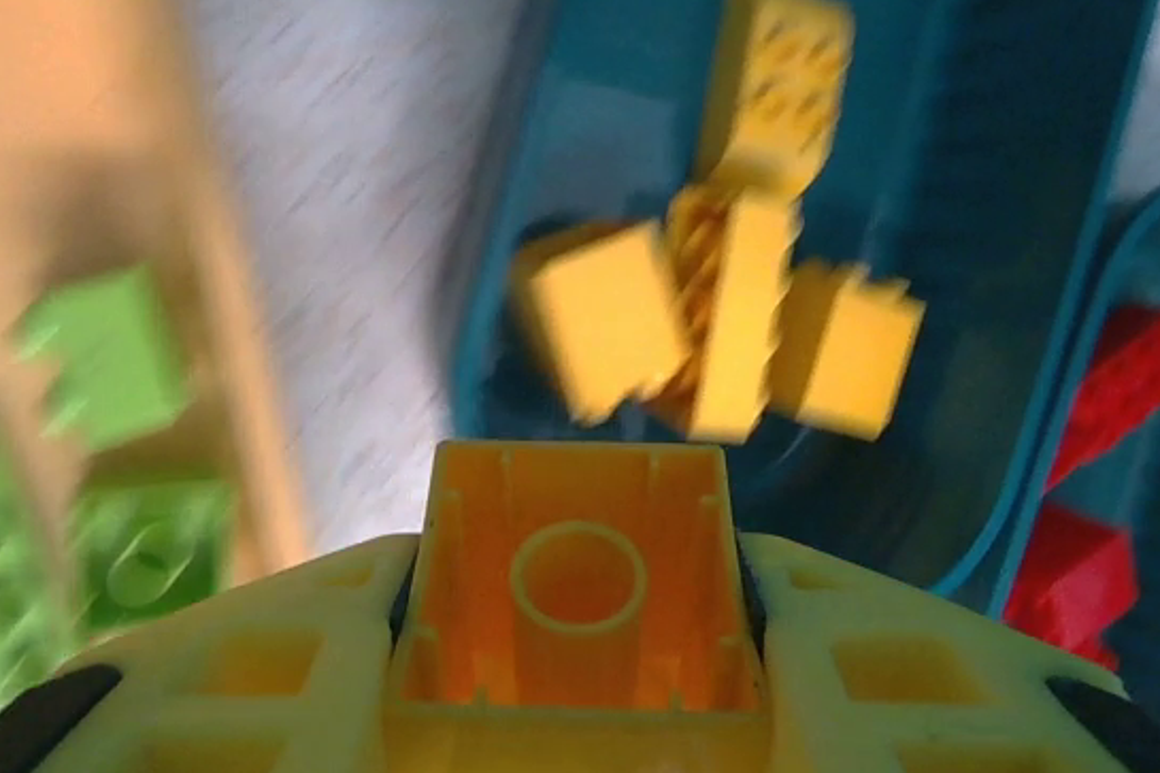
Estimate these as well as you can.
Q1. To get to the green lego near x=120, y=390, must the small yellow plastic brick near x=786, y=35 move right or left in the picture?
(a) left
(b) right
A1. (a) left

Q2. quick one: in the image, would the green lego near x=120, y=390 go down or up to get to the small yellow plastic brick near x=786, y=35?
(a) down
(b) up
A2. (b) up

